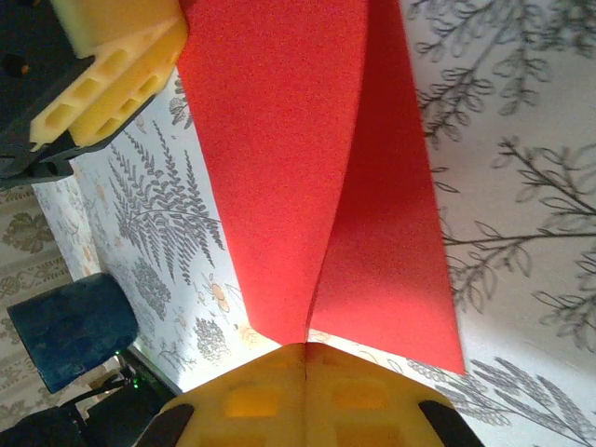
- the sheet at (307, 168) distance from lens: 5 inches
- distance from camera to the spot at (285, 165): 5 inches
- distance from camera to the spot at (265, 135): 5 inches
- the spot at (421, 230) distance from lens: 4 inches
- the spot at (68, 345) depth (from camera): 13 inches
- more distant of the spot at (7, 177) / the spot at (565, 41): The spot at (7, 177)
